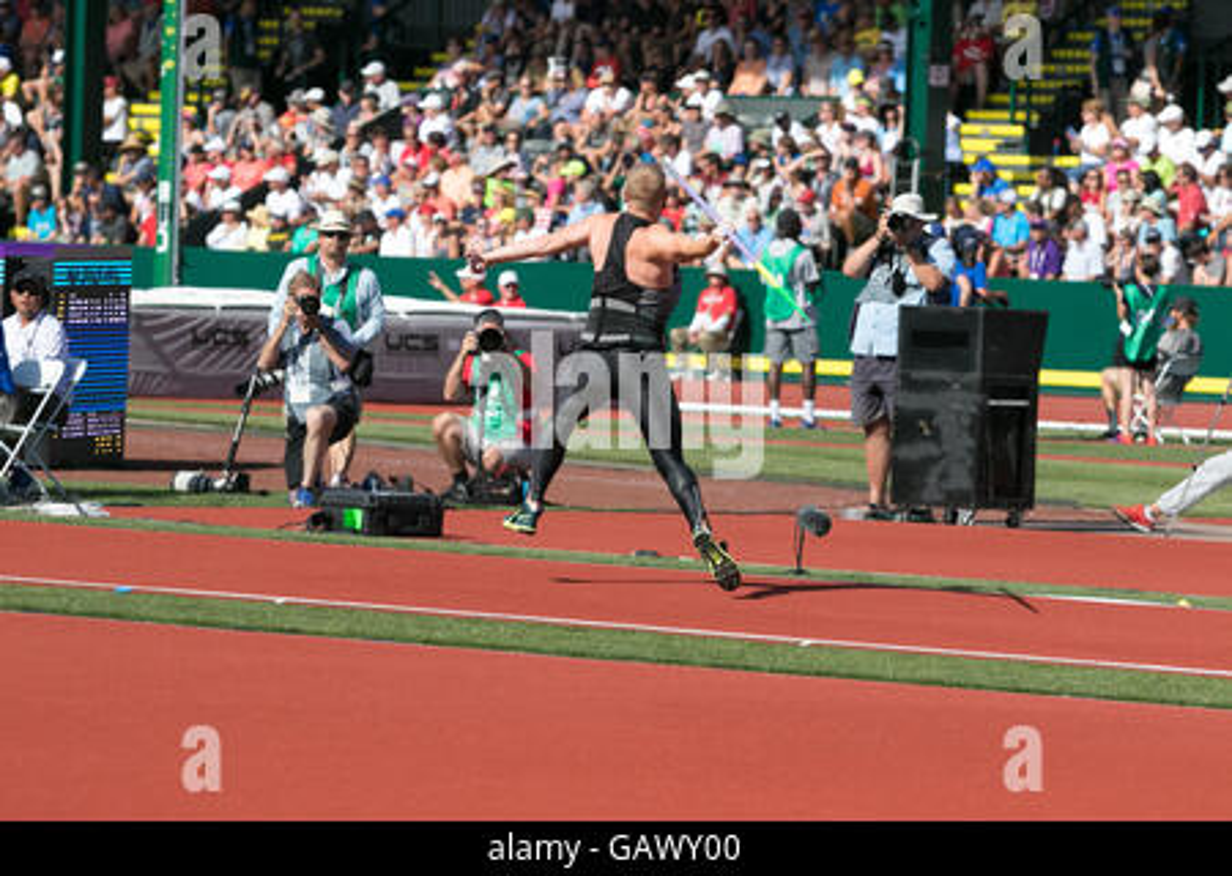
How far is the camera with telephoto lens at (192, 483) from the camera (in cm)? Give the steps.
Edge pixels: (171, 483), (214, 483)
Physical size ≈ 29.5 cm
Size in pixels = 214 − 171 = 43 px
Focal length ≈ 2610 px
Distance from the camera = focal length × physical size / size in pixels = 2610 × 29.5 / 43 = 1790.6 cm
